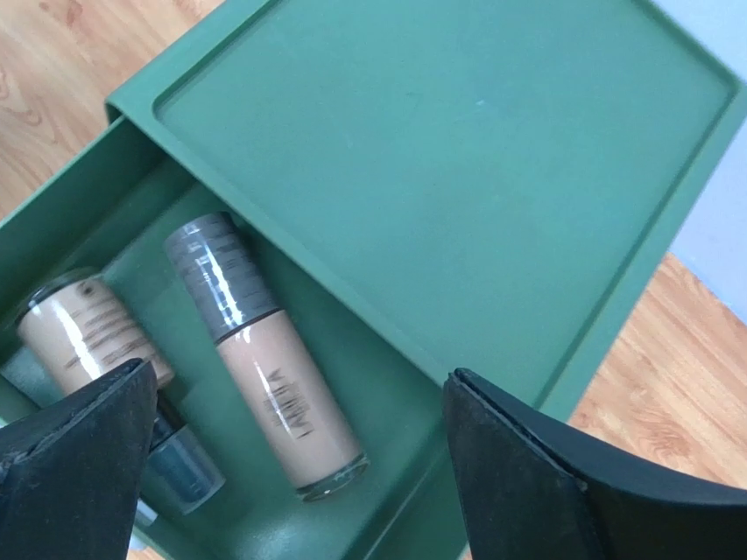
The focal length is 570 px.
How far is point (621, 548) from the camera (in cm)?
6.6
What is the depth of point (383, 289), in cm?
18.8
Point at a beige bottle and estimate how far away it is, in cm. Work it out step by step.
Position in the image: (262, 348)
Opposite edges: (191, 221), (339, 488)
Apparent span = sqrt((339 - 191)^2 + (488 - 221)^2) = 305 px
True span ≈ 11.9 cm
Distance from the camera = focal length * true span / apparent span = 570 * 11.9 / 305 = 22.2 cm
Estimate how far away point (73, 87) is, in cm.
40.9
